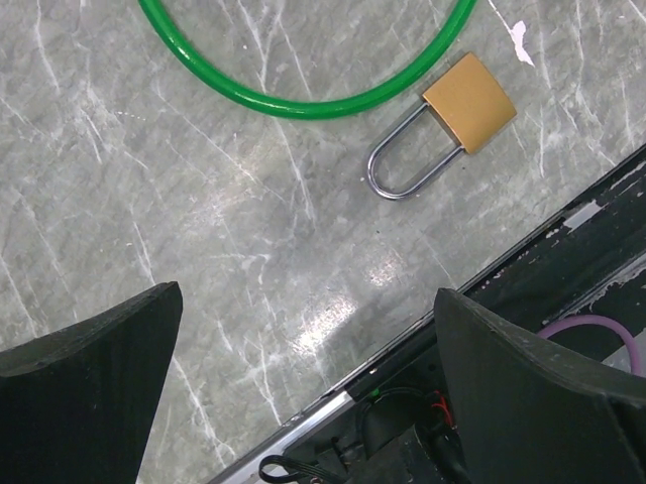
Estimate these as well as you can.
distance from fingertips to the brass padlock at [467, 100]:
22 cm
